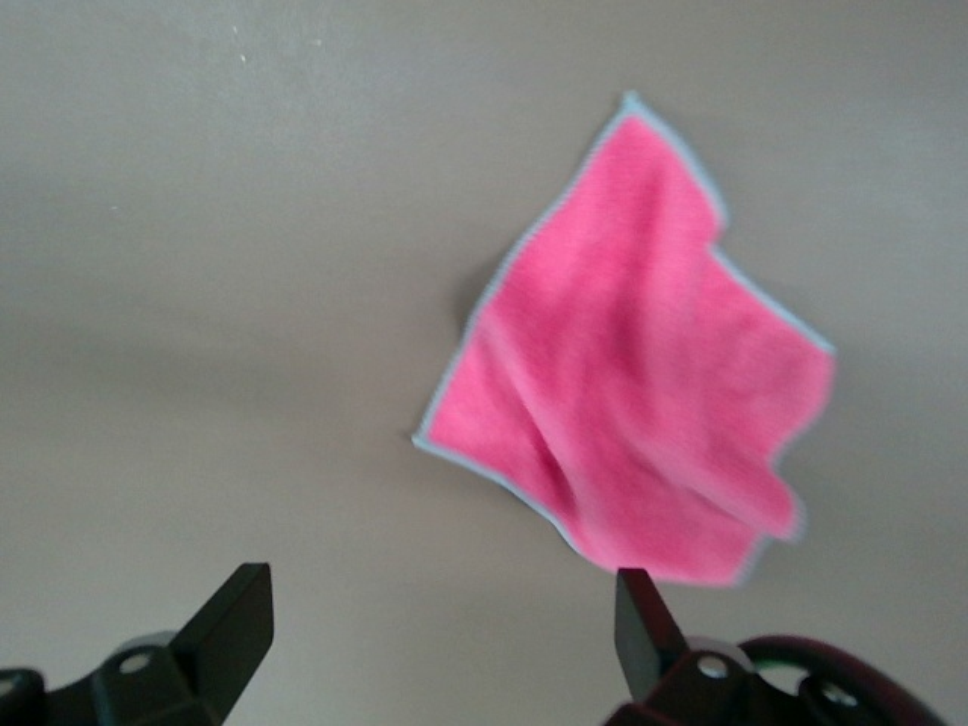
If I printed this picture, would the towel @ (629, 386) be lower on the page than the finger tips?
No.
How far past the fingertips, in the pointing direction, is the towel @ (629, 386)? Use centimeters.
Roughly 17.6 cm ahead of the tips.
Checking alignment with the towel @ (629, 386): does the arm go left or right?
Looks like right.
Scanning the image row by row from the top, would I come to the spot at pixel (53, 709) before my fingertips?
No.
